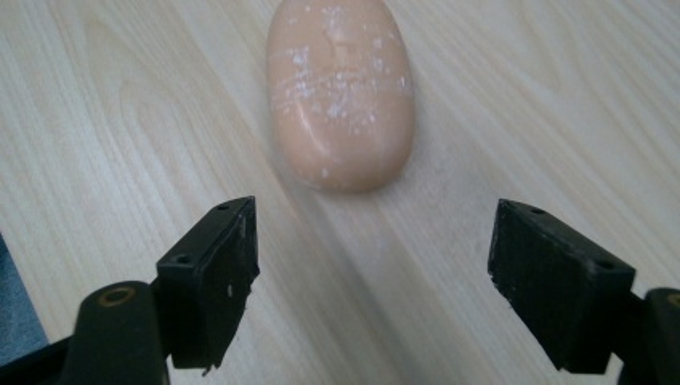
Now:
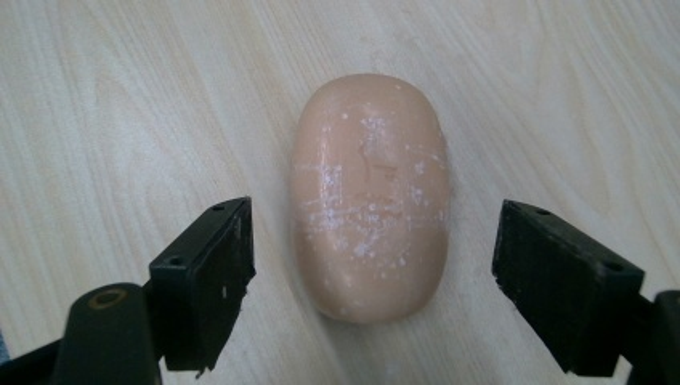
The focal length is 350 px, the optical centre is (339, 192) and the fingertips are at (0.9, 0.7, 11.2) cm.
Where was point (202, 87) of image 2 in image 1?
[182, 22]
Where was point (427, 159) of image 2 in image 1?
[384, 36]
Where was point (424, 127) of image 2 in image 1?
[378, 11]
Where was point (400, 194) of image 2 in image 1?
[363, 64]
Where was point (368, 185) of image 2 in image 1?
[333, 59]
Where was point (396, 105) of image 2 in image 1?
out of view
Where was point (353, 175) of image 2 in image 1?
[320, 53]
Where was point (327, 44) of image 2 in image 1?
out of view
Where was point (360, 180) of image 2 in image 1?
[326, 56]
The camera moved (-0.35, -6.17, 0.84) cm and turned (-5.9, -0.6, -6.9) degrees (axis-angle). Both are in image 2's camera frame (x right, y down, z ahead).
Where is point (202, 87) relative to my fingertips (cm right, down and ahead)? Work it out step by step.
Same point in image 1: (182, 22)
Lens distortion: small
Without the rotation = (182, 22) rotated by (5.9, 0.6, 6.9) degrees = (202, -43)
Parallax in y = -43 − 87 = -130 px
Pixels from centre = -43 − 192 = -235 px
Depth = (focal length × move down − pixels from centre × move ahead) / parallax = (350 × (-6.17) − (-235) × 0.84) / (-130) = (-2159.5 − (-197.4)) / (-130) = -1962.1 / (-130) = 15.1 cm
Right of the camera = (x − centre x) × depth / focal length = (202 − 339) × 15.1 / 350 = -5.9 cm
Down from the camera = (y − centre y) × depth / focal length = (87 − 192) × 15.1 / 350 = -4.5 cm
Offset = (right, down, depth) − fingertips = (-5.9, -4.5, 15.1) − (0.9, 0.7, 11.2) = (-6.8, -5.2, 3.9) cm
If I closed now, would that point be between the fingertips? no
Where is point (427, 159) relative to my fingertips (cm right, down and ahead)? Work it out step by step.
Same point in image 1: (384, 36)
Lens distortion: small
Without the rotation = (384, 36) rotated by (5.9, 0.6, 6.9) degrees = (412, -2)
Parallax in y = -2 − 159 = -161 px
Pixels from centre = -2 − 192 = -194 px
Depth = (focal length × move down − pixels from centre × move ahead) / parallax = (350 × (-6.17) − (-194) × 0.84) / (-161) = (-2159.5 − (-162.96)) / (-161) = -1996.54 / (-161) = 12.4 cm
Right of the camera = (x − centre x) × depth / focal length = (427 − 339) × 12.4 / 350 = 3.1 cm
Down from the camera = (y − centre y) × depth / focal length = (159 − 192) × 12.4 / 350 = -1.2 cm
Offset = (right, down, depth) − fingertips = (3.1, -1.2, 12.4) − (0.9, 0.7, 11.2) = (2.2, -1.9, 1.2) cm
If I closed now, would that point be between the fingertips? no
